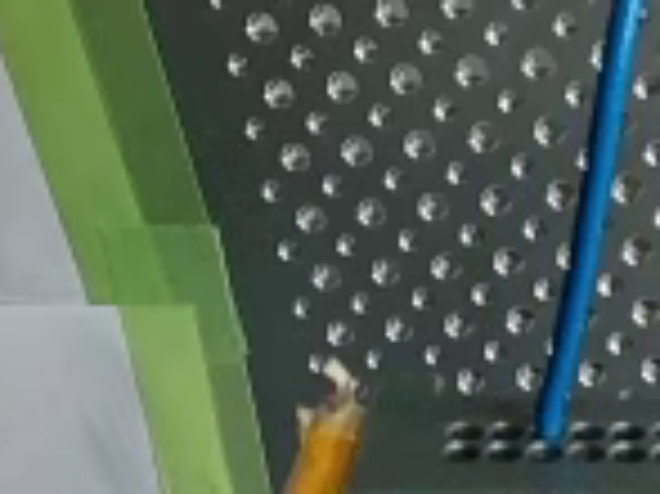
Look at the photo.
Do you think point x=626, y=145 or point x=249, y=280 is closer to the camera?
point x=626, y=145

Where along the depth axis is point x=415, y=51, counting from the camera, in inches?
15.4 inches

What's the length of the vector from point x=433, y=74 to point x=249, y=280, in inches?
3.7 inches

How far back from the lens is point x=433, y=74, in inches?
15.4 inches

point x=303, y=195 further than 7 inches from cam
yes

